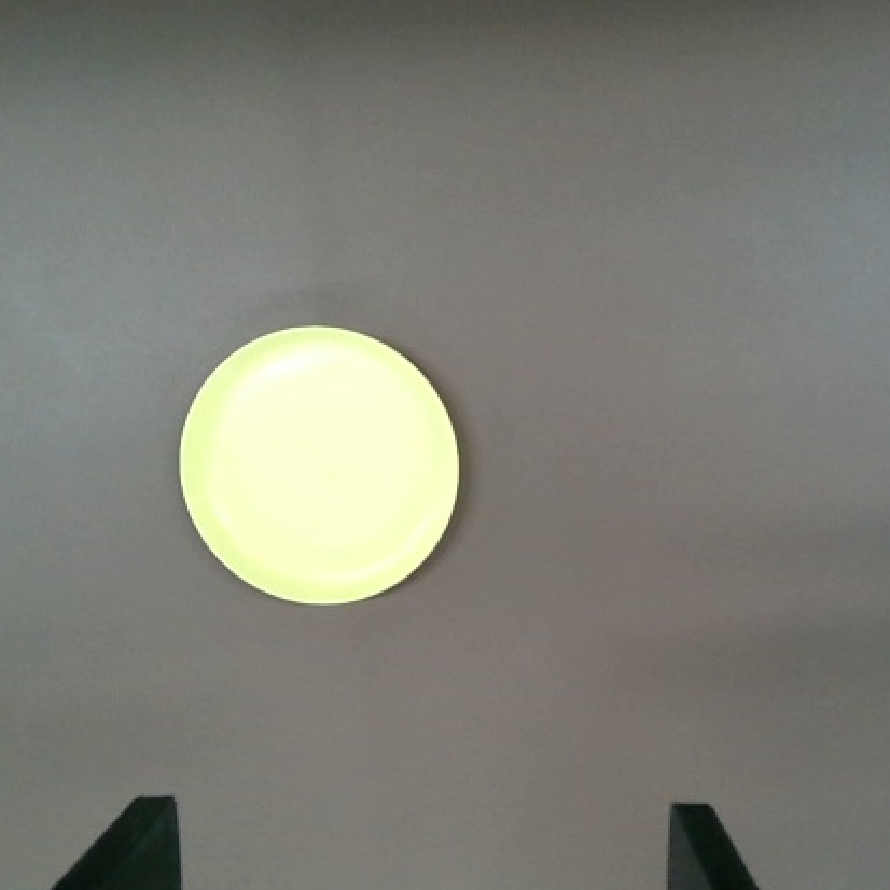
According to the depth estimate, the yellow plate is 0.563 m from the camera.
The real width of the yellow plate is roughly 0.184 m.
